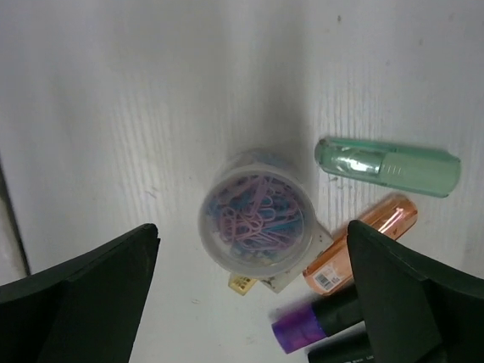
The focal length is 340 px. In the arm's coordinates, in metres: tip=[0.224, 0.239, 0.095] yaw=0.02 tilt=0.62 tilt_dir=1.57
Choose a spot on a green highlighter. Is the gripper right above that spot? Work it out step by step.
Green highlighter: pixel (428, 171)
Spot straight below the gripper: (252, 213)
Gap right in the image ≈ 0.104 m
Gap up in the image ≈ 0.013 m
Image right, in the arm's axes = (cos(yaw), sin(yaw)) = (cos(0.02), sin(0.02)) = (1.000, 0.020)
Image up, in the arm's axes = (-sin(yaw), cos(yaw)) = (-0.020, 1.000)
Move = gap right · image right + gap up · image up = 0.104 · (1.000, 0.020) + 0.013 · (-0.020, 1.000) = (0.104, 0.015) m
New position = tip + move = (0.224, 0.239) + (0.104, 0.015) = (0.328, 0.254) m
Distance to move = √(0.104² + 0.015²) = 0.105 m
Lined up (within 0.02 m)? 0.105 ≥ 0.02, so no
